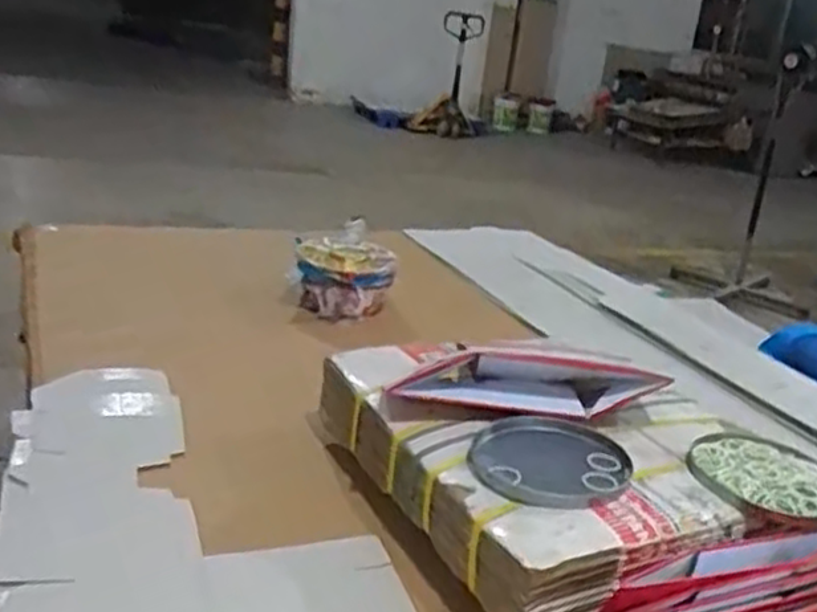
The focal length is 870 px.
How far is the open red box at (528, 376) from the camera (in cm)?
102.9
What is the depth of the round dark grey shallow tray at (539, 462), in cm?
91.1
